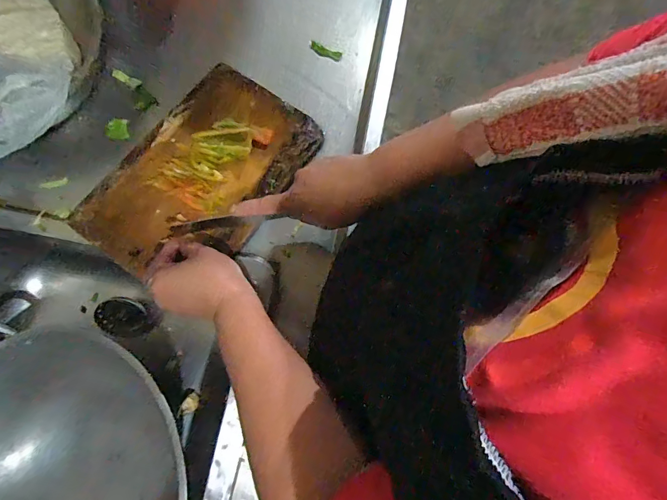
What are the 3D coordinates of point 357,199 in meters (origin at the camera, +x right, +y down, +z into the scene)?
(0.025, -0.052, 0.400)

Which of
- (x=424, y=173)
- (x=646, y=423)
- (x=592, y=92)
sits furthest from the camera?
(x=424, y=173)

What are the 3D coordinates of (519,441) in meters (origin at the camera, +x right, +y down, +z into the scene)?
(0.073, 0.076, 0.153)

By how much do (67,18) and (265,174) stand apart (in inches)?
13.45

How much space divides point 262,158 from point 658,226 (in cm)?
44.4

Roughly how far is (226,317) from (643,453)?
341 mm

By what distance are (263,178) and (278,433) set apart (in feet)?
1.044

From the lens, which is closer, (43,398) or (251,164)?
(251,164)

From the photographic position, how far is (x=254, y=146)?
52.3 centimetres

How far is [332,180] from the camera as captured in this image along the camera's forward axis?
0.404m

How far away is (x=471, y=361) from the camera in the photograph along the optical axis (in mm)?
183

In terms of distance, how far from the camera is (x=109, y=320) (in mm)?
621

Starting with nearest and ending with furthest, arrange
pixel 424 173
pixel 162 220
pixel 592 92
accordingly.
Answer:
pixel 592 92 < pixel 424 173 < pixel 162 220

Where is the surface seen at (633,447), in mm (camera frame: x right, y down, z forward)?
(100, 65, 128)

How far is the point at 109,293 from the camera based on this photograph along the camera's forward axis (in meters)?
0.653

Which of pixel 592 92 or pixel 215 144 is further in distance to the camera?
pixel 215 144

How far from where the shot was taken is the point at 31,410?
0.586 meters

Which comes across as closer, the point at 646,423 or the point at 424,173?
the point at 646,423

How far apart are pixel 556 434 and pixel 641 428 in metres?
0.027

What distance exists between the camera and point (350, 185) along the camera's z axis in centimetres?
40.1

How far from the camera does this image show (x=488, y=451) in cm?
14.3

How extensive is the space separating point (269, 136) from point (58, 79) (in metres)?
0.257

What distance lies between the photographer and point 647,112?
0.577 feet
